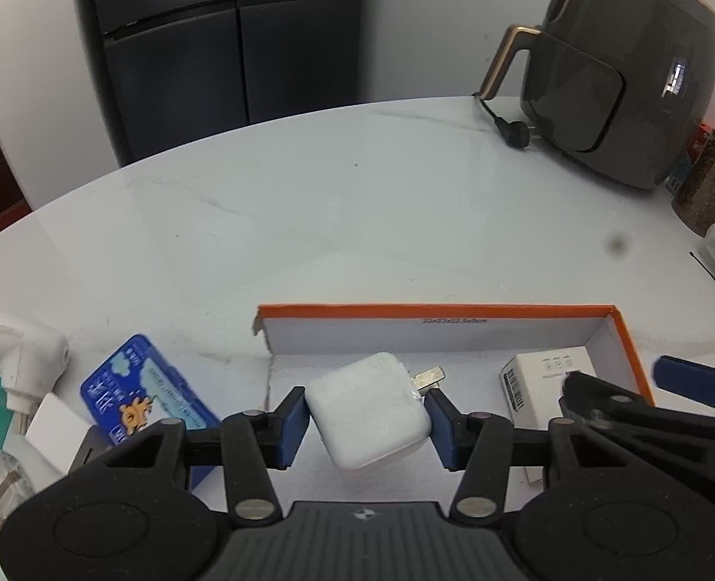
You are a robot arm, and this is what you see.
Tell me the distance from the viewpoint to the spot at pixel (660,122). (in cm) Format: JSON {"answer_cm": 30.1}
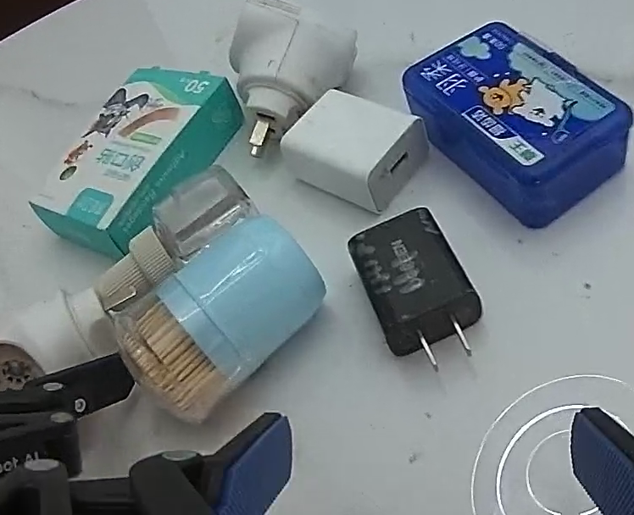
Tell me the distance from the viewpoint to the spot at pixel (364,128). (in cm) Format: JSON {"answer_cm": 26.0}
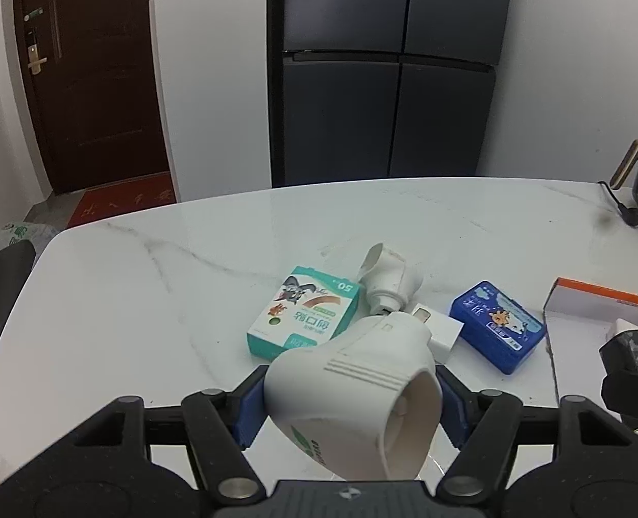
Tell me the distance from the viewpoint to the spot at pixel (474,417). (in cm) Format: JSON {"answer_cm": 9.3}
